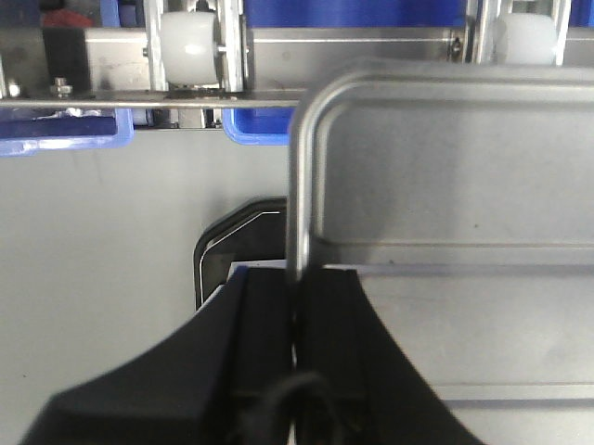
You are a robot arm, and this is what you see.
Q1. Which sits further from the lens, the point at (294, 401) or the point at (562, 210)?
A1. The point at (562, 210).

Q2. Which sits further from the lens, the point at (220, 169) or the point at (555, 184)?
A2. The point at (220, 169).

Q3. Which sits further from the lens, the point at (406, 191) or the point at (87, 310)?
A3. The point at (87, 310).

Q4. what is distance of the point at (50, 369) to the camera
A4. 1.063 meters.

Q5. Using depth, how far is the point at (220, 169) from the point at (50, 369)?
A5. 0.622 meters.

